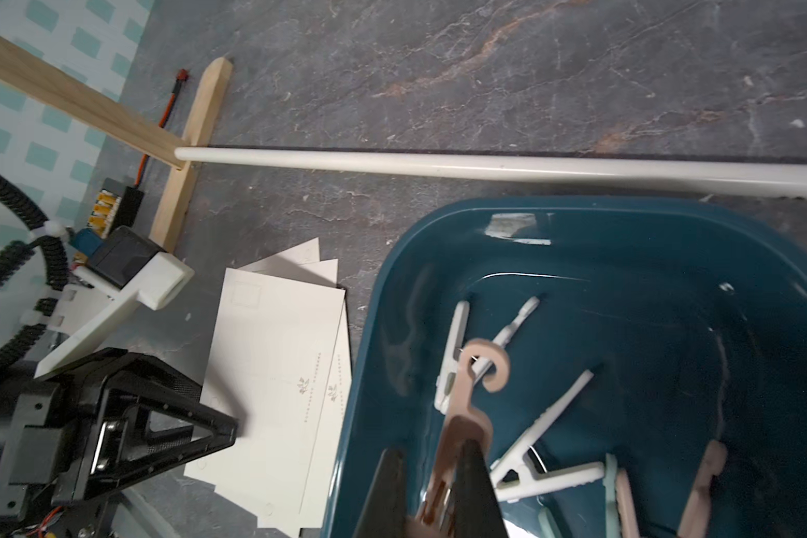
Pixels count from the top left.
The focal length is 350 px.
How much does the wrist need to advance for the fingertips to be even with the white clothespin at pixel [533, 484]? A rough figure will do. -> 5cm.
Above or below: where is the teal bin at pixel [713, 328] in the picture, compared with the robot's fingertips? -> Above.
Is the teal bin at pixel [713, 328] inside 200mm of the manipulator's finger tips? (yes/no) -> Yes.
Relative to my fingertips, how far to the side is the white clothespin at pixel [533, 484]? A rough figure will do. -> Right: 5cm.
